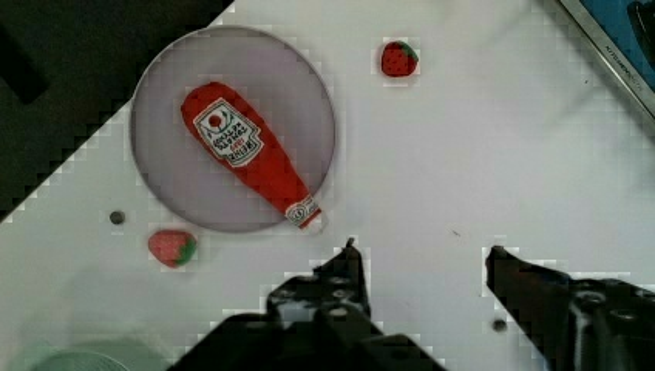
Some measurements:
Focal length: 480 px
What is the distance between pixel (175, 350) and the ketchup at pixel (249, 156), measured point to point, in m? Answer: roughly 0.254m
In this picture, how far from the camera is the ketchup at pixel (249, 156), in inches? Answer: Around 20.1in.
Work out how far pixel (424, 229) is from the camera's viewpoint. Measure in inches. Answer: Maybe 22.8in.
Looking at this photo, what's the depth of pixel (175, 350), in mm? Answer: I'd say 569mm.
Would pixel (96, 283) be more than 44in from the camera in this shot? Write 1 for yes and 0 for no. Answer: 0
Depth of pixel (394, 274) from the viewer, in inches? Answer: Depth: 22.7in.
